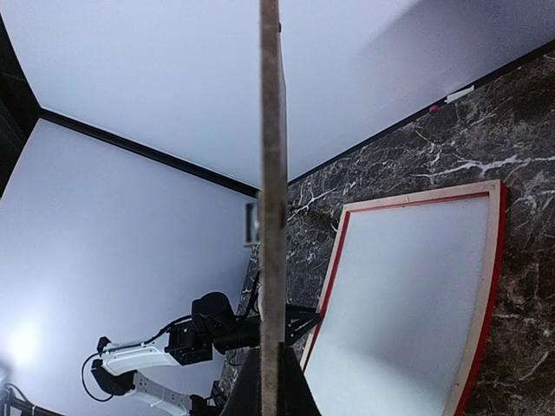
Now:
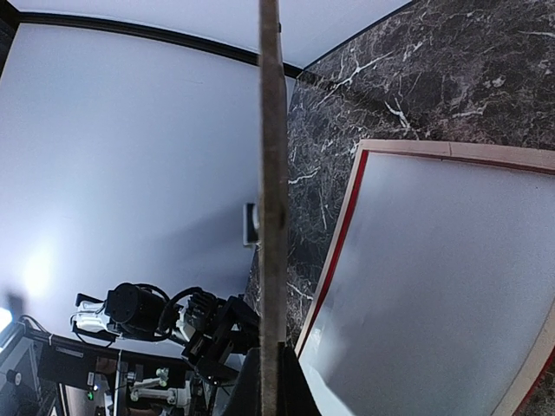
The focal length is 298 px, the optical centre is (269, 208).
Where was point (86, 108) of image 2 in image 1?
[91, 209]
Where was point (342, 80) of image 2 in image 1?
[301, 206]
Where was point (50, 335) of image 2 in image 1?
[33, 406]
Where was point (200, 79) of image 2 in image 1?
[188, 197]
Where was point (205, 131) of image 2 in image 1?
[190, 241]
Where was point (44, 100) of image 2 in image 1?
[55, 194]
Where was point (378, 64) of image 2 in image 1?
[327, 196]
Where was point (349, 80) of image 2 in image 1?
[306, 207]
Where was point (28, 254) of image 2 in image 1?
[23, 327]
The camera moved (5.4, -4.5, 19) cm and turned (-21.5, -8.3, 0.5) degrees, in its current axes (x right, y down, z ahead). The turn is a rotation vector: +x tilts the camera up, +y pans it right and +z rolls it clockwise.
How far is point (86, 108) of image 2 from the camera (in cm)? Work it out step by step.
In image 1: (91, 209)
Lens distortion: too large to triangulate
Depth by eye ≈ 70.6 cm
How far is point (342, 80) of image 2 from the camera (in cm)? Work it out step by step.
In image 1: (301, 206)
Lens distortion: too large to triangulate
Depth by eye ≈ 53.6 cm
